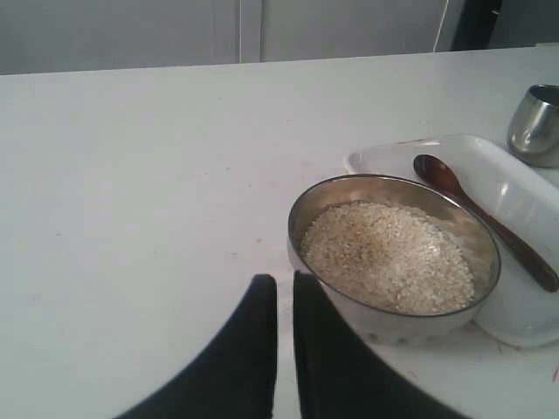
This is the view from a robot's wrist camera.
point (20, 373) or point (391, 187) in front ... Point (20, 373).
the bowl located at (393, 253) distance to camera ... 38.1 cm.
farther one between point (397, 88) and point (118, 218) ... Point (397, 88).
